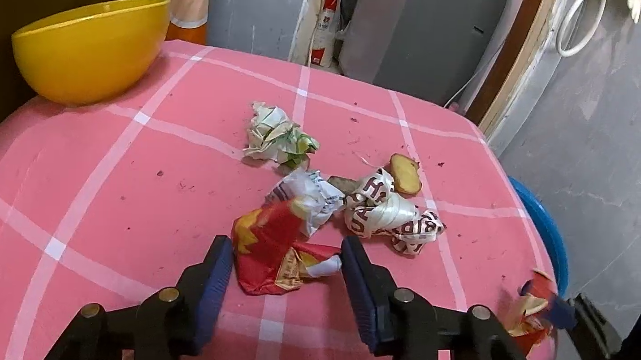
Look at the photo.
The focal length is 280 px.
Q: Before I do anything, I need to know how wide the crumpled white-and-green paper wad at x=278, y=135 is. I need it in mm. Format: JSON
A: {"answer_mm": 29}
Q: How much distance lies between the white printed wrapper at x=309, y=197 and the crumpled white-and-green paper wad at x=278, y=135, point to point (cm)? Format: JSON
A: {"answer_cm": 6.2}
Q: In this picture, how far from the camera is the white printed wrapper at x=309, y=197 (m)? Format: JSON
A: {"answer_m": 0.108}
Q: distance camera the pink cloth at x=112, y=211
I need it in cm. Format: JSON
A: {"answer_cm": 11.6}
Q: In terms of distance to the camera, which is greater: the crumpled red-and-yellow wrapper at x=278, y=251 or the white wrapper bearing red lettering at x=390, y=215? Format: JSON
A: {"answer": "white wrapper bearing red lettering"}
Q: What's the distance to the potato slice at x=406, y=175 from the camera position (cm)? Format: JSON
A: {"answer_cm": 17.8}
